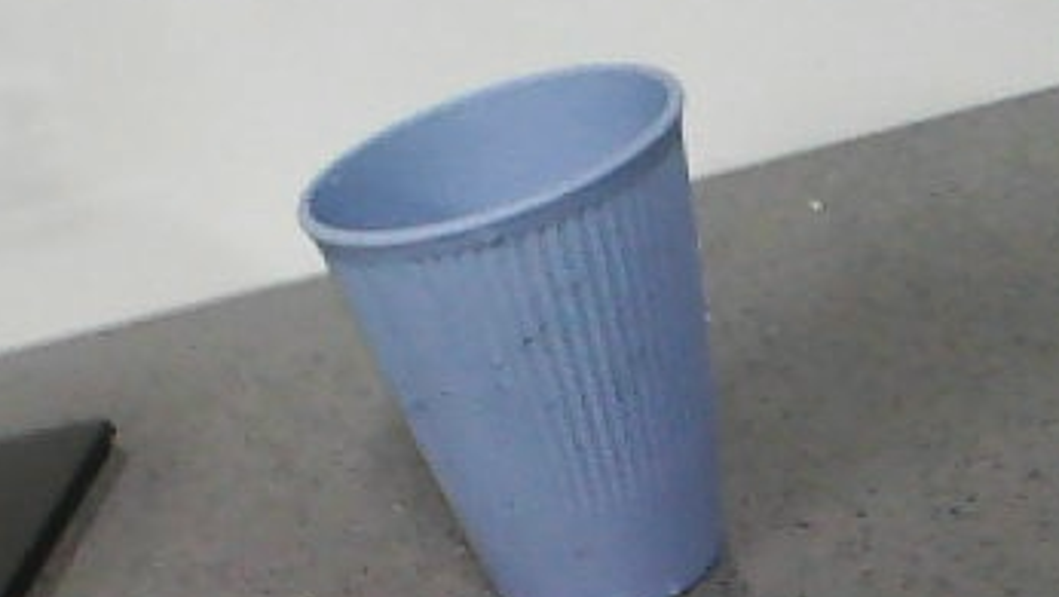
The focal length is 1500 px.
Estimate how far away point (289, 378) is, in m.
0.517
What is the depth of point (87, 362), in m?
0.588
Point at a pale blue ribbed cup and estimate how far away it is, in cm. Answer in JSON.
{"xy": [506, 234], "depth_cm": 28.1}
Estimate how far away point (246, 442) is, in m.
0.488
